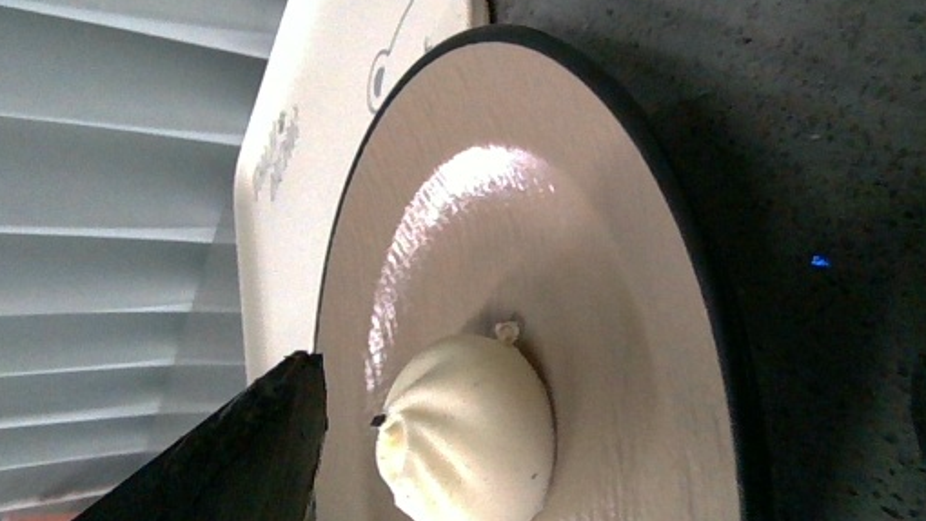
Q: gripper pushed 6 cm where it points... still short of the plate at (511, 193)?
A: Yes
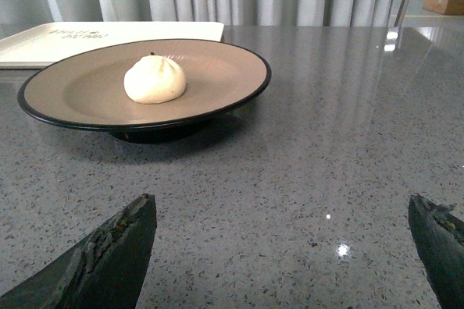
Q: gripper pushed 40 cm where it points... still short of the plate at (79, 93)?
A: No
